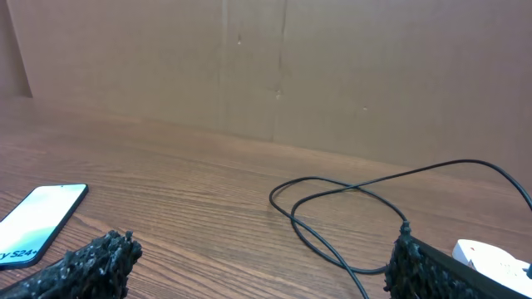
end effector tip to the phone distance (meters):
0.395
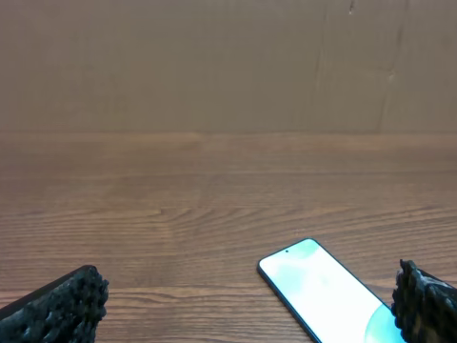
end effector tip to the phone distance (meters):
0.209
